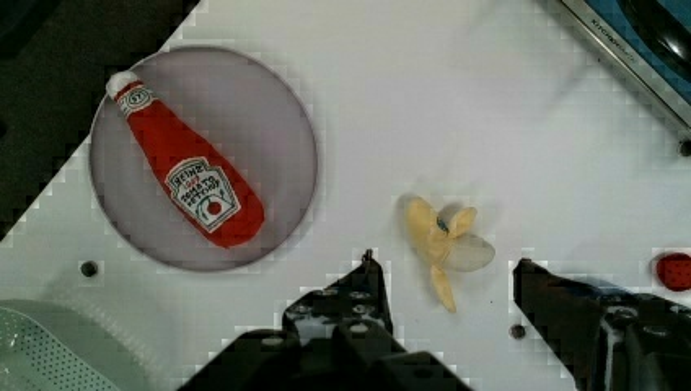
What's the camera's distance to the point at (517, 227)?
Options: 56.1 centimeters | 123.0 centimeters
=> 56.1 centimeters
